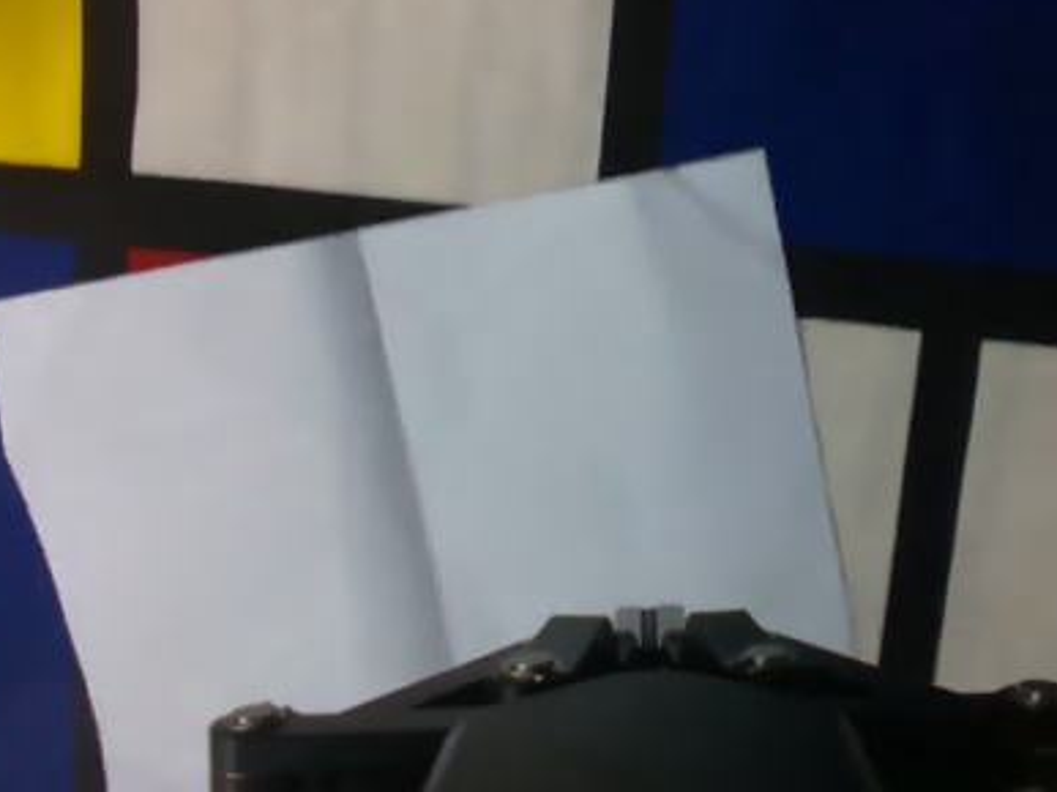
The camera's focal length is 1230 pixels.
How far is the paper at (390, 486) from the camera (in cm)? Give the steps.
Physical size ≈ 28.8 cm
Edge pixels: (47, 554), (808, 404)
Size in pixels = √((808 − 47)² + (554 − 404)²) = 776 px
Depth = focal length × physical size / size in pixels = 1230 × 28.8 / 776 = 45.6 cm
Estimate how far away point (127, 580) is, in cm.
46.2
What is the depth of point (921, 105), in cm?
41.5
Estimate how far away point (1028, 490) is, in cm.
43.4
